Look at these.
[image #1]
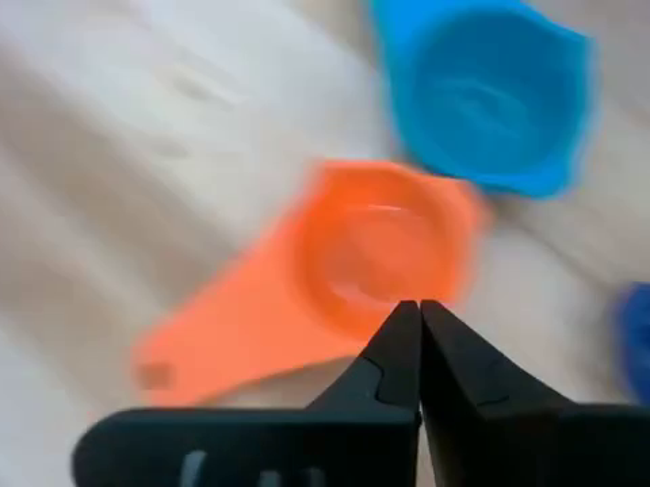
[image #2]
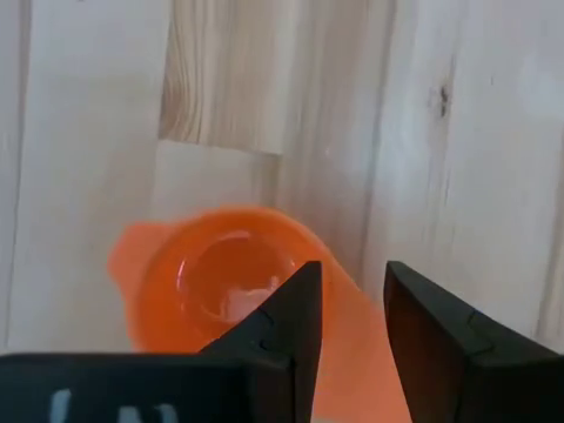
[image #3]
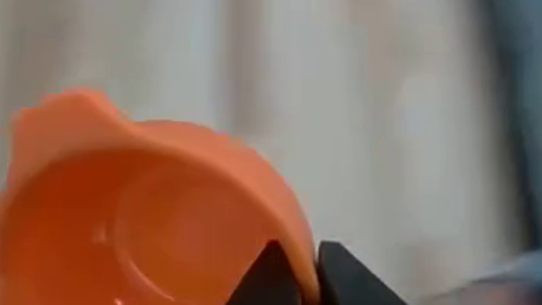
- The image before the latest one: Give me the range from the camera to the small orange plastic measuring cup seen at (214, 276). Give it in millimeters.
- Approx. 137 mm.
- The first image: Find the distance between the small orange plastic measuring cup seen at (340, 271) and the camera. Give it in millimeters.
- Approx. 151 mm.
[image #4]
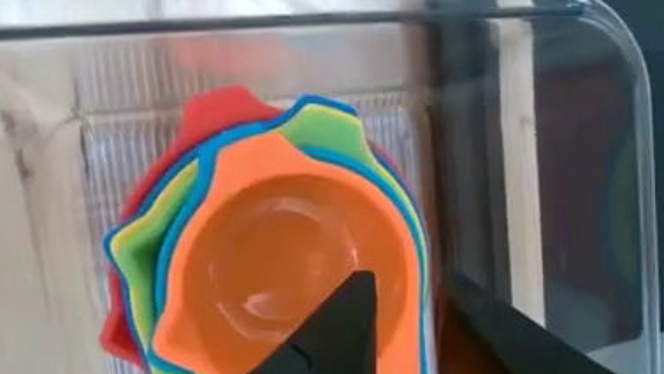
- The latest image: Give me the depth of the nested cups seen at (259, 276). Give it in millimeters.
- Approx. 138 mm.
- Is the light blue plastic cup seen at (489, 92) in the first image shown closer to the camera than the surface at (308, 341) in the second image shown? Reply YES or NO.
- NO.
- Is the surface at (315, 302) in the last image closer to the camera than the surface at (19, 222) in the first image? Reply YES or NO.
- YES.
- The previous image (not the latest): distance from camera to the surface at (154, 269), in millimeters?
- Approx. 133 mm.
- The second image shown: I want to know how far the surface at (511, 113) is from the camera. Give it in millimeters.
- Approx. 138 mm.
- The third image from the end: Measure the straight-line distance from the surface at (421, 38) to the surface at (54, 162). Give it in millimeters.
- Approx. 136 mm.
